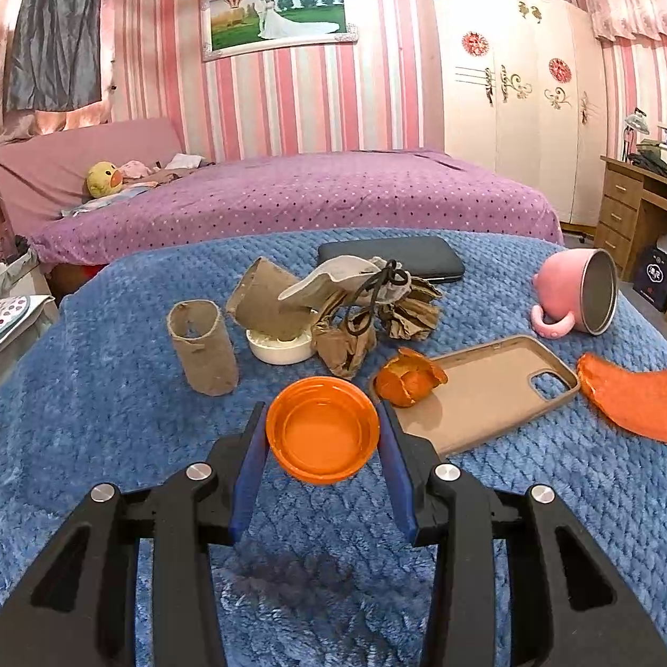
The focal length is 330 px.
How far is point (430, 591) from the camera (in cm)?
10.3
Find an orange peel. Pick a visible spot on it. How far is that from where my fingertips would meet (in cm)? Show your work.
Where the fingertips would meet: at (321, 416), depth ≈ 13.1 cm
Orange peel: at (410, 377), depth ≈ 19.0 cm
Forward = object depth − fingertip depth = 19.0 − 13.1 = 5.9 cm
Right of the fingertips ≈ 5.3 cm
Down from the fingertips ≈ -0.7 cm
Distance = √(forward² + right² + down²) = √(5.9² + 5.3² + (-0.7)²) = 8.0 cm
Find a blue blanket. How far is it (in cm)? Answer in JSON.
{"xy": [109, 417], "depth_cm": 19.6}
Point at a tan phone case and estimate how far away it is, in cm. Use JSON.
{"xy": [481, 402], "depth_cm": 19.0}
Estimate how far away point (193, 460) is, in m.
0.172
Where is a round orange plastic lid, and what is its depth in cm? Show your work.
Position in the image: (321, 432)
Edges: (274, 455), (371, 402)
Apparent span = √((371 − 274)² + (455 − 402)²) = 111 px
True span ≈ 3.7 cm
Depth = focal length × true span / apparent span = 330 × 3.7 / 111 = 11.0 cm
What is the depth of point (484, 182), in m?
0.946
